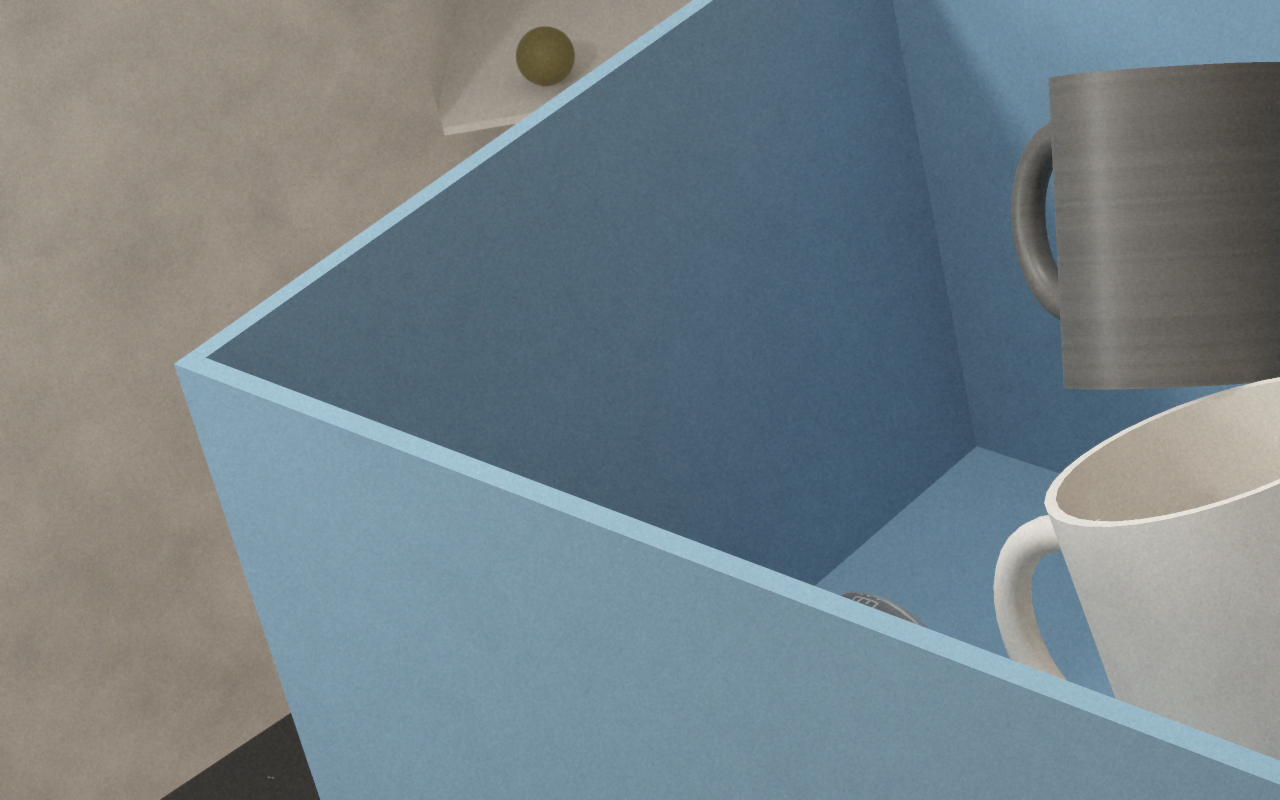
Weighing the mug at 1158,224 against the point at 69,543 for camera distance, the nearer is the mug at 1158,224.
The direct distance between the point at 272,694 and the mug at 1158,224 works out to 80.1 cm.
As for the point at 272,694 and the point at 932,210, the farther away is the point at 272,694.
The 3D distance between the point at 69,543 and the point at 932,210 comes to 51.2 cm.
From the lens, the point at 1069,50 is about 108.0 cm away.
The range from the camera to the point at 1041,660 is 92.7 cm.
